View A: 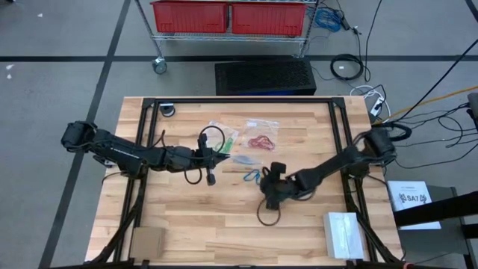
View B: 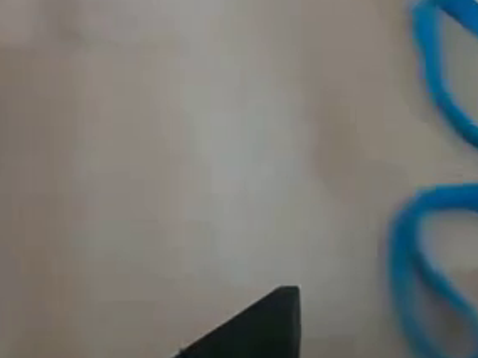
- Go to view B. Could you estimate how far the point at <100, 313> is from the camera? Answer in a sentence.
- It's roughly 12.0 centimeters from the lens.
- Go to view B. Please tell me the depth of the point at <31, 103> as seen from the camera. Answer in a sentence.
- The depth is 13.6 centimeters.
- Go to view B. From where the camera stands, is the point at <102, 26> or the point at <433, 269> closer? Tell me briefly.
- The point at <433, 269>.
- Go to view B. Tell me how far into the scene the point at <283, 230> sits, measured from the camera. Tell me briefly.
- 12.4 centimeters from the camera.
